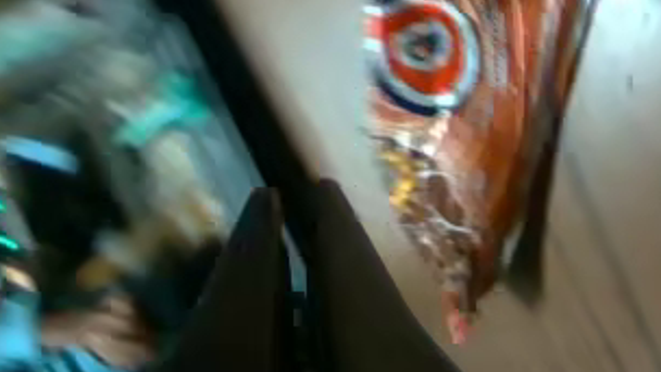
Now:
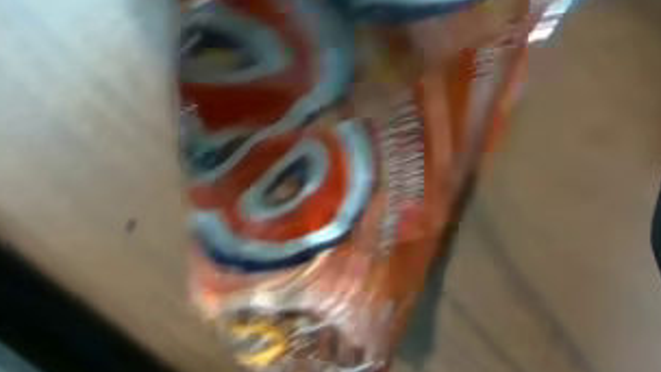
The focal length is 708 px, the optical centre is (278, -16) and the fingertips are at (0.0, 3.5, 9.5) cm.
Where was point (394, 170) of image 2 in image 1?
[492, 70]
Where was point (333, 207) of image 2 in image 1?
[452, 81]
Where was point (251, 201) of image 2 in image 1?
[400, 45]
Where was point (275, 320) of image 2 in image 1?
[408, 156]
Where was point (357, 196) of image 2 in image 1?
[467, 79]
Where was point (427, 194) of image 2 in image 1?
[514, 101]
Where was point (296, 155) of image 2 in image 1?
[430, 28]
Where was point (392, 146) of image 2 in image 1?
[491, 50]
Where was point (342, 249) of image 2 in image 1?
[456, 117]
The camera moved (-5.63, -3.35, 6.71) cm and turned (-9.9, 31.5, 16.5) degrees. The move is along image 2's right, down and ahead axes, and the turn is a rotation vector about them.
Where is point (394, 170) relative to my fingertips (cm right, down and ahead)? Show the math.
Match in image 1: (492, 70)
Lens distortion: small
With the camera's turn undone = (492, 70) rotated by (9.9, -31.5, -16.5) degrees = (94, -61)
Parallax in x = 94 - 394 = -300 px
Pixels from centre = 94 - 278 = -184 px
Depth = (focal length * move right - pixels from centre * move ahead) / parallax = (708 * (-5.63) - (-184) * 6.71) / (-300) = (-3986.04 - (-1234.64)) / (-300) = -2751.4 / (-300) = 9.2 cm
Right of the camera = (x - centre x) * depth / focal length = (394 - 278) * 9.2 / 708 = 1.5 cm
Down from the camera = (y - centre y) * depth / focal length = (170 - (-16)) * 9.2 / 708 = 2.4 cm
Offset = (right, down, depth) - fingertips = (1.5, 2.4, 9.2) - (0.0, 3.5, 9.5) = (1.5, -1.1, -0.3) cm
Is that point where the fingertips would close? maybe
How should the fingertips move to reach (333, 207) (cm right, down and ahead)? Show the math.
Match in image 1: (452, 81)
Lens distortion: small
With the camera's turn undone = (452, 81) rotated by (9.9, -31.5, -16.5) degrees = (60, -39)
Parallax in x = 60 - 333 = -273 px
Pixels from centre = 60 - 278 = -218 px
Depth = (focal length * move right - pixels from centre * move ahead) / parallax = (708 * (-5.63) - (-218) * 6.71) / (-273) = (-3986.04 - (-1462.78)) / (-273) = -2523.26 / (-273) = 9.2 cm
Right of the camera = (x - centre x) * depth / focal length = (333 - 278) * 9.2 / 708 = 0.7 cm
Down from the camera = (y - centre y) * depth / focal length = (207 - (-16)) * 9.2 / 708 = 2.9 cm
Offset = (right, down, depth) - fingertips = (0.7, 2.9, 9.2) - (0.0, 3.5, 9.5) = (0.7, -0.6, -0.3) cm
Is that point where the fingertips would close? yes
